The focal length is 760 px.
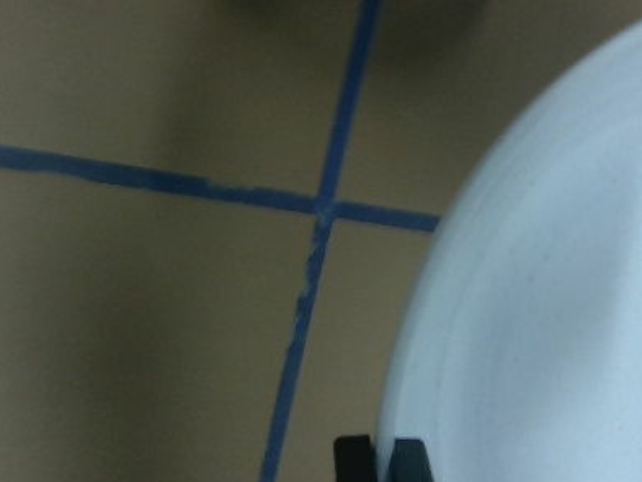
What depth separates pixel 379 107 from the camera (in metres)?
0.393

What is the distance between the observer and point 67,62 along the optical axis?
1.100ft

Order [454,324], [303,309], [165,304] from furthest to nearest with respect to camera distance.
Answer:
[303,309], [165,304], [454,324]

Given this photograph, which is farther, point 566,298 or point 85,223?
point 85,223

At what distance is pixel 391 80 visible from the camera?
0.392 meters

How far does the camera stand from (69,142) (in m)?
0.344

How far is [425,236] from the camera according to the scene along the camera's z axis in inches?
16.58

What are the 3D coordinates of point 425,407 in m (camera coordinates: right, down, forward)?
(0.026, 0.041, 0.188)

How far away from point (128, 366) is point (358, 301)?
12.5 cm

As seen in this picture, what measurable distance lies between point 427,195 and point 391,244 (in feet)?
0.110

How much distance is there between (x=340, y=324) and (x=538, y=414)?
21.6 centimetres

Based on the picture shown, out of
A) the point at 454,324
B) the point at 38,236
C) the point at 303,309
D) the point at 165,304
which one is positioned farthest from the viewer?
the point at 303,309

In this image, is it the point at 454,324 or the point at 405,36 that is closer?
the point at 454,324

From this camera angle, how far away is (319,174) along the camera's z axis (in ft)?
1.279

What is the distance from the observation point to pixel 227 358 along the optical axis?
0.396 metres

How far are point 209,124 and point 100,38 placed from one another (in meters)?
0.063

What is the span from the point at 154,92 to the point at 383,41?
0.119m

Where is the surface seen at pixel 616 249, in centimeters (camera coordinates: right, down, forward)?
(7.8, 0.2, 20.0)

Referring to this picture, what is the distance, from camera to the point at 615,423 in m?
0.212

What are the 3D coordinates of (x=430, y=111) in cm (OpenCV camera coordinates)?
(5.9, -6.9, 40.4)

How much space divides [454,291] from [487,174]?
30 mm

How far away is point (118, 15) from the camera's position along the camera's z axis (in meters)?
0.338
